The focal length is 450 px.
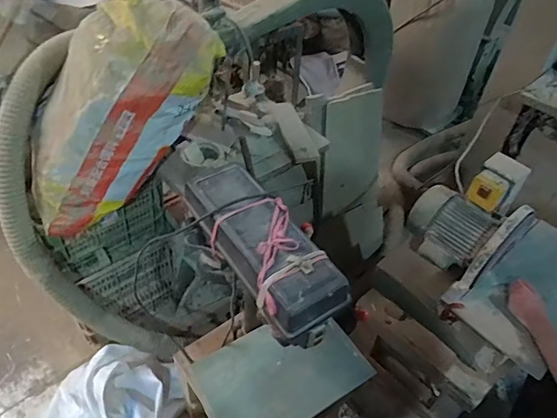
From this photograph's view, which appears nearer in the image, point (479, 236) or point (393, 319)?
point (479, 236)

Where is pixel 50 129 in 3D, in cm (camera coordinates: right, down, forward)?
(-56.9, -20.0, 113.5)

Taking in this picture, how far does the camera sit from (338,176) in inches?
66.97

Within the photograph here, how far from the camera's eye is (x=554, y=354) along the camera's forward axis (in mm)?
990

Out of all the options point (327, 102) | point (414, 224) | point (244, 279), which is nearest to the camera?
point (244, 279)

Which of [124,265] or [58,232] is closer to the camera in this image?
[58,232]

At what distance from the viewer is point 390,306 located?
142.3 cm

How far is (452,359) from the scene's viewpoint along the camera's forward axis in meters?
1.30

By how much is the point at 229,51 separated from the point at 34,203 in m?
0.66

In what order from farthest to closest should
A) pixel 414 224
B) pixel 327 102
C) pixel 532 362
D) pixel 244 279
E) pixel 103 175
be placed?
pixel 327 102, pixel 414 224, pixel 103 175, pixel 532 362, pixel 244 279

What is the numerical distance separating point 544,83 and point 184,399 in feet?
5.16

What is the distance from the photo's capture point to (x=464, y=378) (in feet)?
4.17

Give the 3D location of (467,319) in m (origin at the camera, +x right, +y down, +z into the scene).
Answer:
(0.469, 0.275, 1.111)

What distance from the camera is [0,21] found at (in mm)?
1162

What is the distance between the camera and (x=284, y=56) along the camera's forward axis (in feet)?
7.02

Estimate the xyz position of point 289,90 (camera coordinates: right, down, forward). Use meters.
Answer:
(0.058, -0.608, 2.308)

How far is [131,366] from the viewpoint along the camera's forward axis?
1.40 metres

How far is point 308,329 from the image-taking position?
2.502ft

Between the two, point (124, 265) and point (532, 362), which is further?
point (124, 265)

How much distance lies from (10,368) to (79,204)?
2.641 feet

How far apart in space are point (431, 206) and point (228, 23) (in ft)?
2.45

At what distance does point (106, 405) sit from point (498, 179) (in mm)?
1238

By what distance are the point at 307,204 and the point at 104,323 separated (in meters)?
0.82
